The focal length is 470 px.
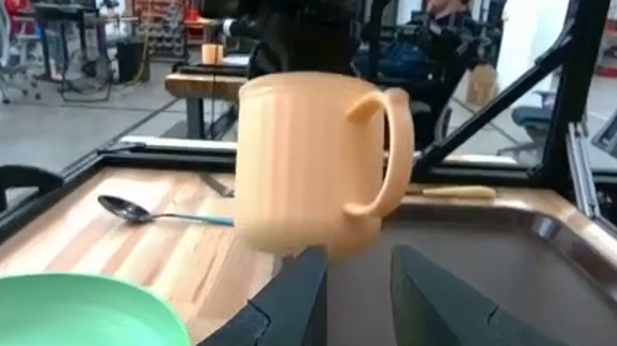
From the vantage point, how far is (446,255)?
0.525 meters

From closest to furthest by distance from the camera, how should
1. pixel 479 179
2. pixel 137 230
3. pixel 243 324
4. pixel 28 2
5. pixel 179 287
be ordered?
pixel 243 324 < pixel 179 287 < pixel 137 230 < pixel 479 179 < pixel 28 2

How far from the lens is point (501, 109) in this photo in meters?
0.711

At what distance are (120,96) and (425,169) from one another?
4780 millimetres

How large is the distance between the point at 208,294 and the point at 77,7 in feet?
17.005

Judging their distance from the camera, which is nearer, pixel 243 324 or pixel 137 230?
pixel 243 324

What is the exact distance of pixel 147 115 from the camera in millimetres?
4353

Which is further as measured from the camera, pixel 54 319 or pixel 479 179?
pixel 479 179

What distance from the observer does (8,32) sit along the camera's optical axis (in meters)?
4.685

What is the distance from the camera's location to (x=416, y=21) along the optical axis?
69.10 inches

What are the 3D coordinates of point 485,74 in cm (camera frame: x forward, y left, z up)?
(463.0, -174.6, 96.8)

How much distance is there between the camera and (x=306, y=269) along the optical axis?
91mm

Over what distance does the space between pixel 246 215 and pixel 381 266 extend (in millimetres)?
293

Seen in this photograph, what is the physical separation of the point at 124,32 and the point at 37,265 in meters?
5.244

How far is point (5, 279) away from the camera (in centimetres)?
37.9

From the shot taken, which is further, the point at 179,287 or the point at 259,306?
the point at 179,287

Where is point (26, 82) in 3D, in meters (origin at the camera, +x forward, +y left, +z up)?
(4.950, 2.902, 0.936)

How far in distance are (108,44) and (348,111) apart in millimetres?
5563

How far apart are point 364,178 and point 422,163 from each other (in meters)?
0.545

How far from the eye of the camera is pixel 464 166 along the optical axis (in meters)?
0.782

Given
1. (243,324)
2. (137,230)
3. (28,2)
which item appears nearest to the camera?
(243,324)

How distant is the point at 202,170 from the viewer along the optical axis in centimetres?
76.8

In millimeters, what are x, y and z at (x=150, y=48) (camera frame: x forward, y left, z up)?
(5263, 1729, 1363)
